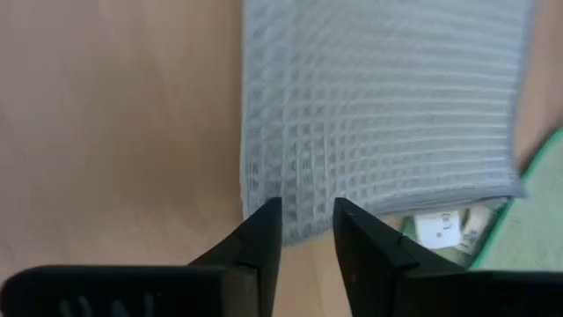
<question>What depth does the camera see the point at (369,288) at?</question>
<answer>2.9 inches</answer>
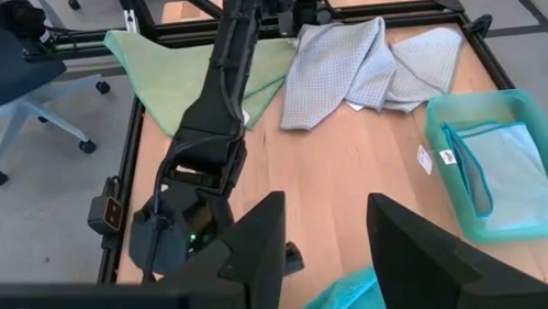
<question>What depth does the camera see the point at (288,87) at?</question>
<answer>28.5 inches</answer>
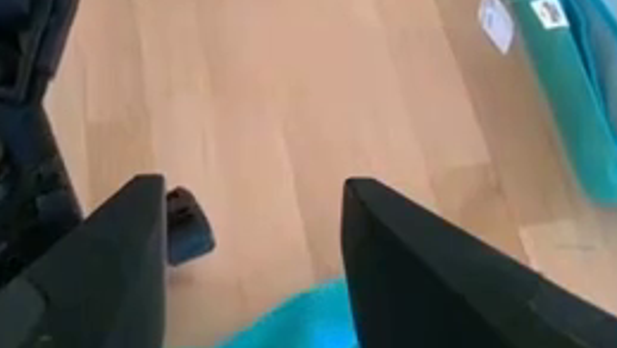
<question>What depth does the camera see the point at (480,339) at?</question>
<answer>2.9 inches</answer>
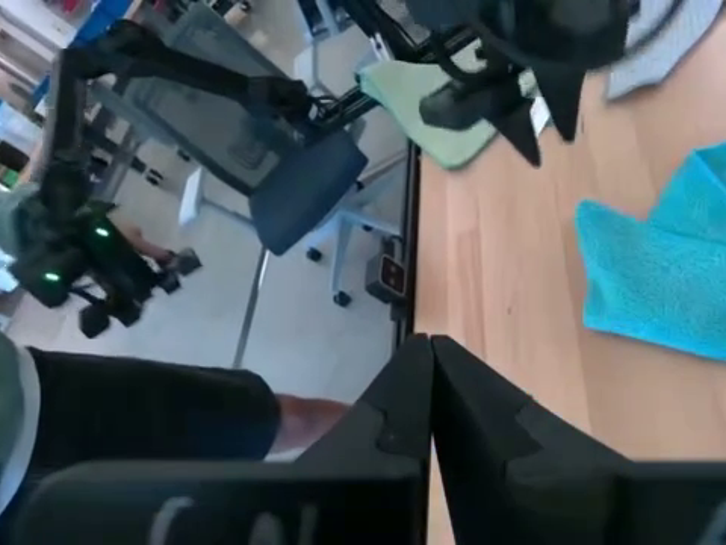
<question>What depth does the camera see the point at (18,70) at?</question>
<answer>180.3 inches</answer>
